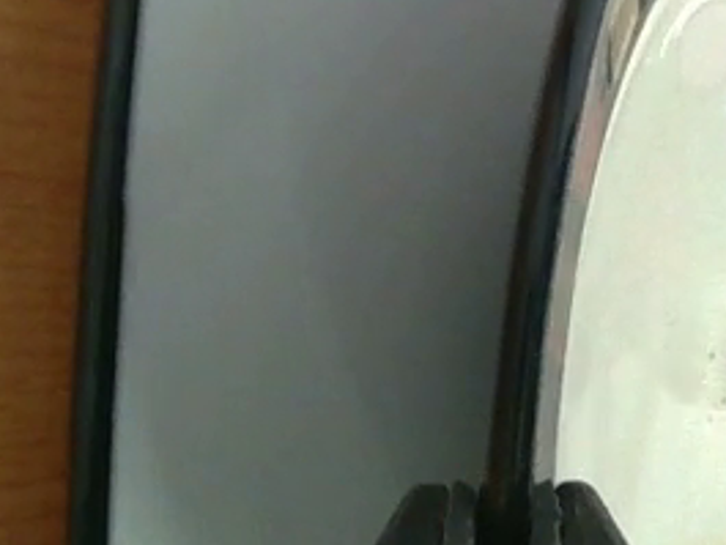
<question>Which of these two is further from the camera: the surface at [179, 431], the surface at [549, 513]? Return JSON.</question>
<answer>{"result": "surface at [179, 431]"}</answer>
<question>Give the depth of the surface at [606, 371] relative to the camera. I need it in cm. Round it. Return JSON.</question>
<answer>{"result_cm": 17}</answer>
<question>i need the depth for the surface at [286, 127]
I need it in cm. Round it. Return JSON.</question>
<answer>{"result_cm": 15}</answer>
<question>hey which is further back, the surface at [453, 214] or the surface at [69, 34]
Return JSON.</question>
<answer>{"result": "surface at [453, 214]"}</answer>
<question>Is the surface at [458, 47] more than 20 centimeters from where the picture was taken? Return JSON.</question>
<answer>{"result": false}</answer>
